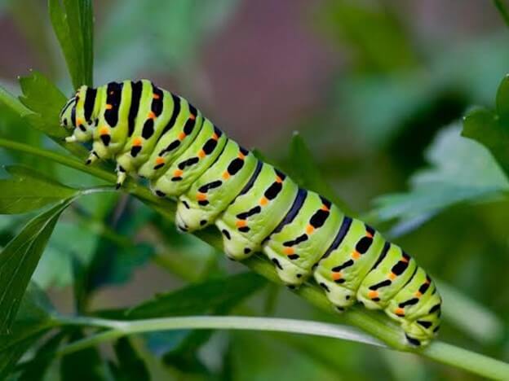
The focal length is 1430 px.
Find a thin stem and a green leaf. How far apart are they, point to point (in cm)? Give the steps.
Thin stem: at (216, 326), depth: about 13.3 cm
Green leaf: at (200, 297), depth: about 14.3 cm
Difference across the image: about 0.3 cm
Depth difference = 14.3 - 13.3 = 1.0 cm
Total distance = sqrt(difference across the image^2 + depth difference^2) = sqrt(0.3^2 + 1.0^2) = 1.0 cm
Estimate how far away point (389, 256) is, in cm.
14.2
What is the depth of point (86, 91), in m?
0.13
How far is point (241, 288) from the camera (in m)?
0.14
